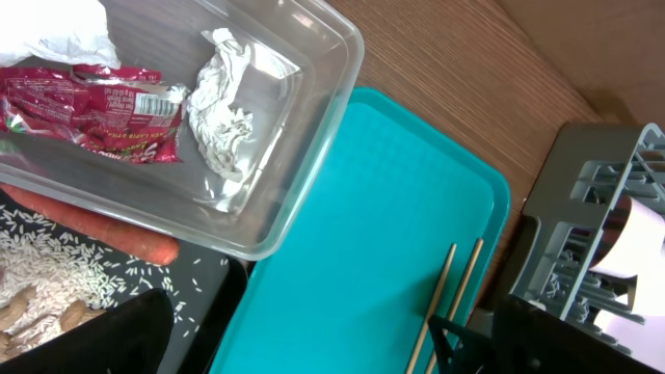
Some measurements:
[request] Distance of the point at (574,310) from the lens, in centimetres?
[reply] roughly 55.1 cm
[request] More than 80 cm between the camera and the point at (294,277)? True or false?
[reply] false
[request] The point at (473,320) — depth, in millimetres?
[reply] roughly 476 mm
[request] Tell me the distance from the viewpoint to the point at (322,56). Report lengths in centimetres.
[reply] roughly 30.1 cm
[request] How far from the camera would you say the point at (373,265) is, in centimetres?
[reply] roughly 39.7 cm
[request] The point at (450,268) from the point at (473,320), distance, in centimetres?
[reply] roughly 9.6 cm
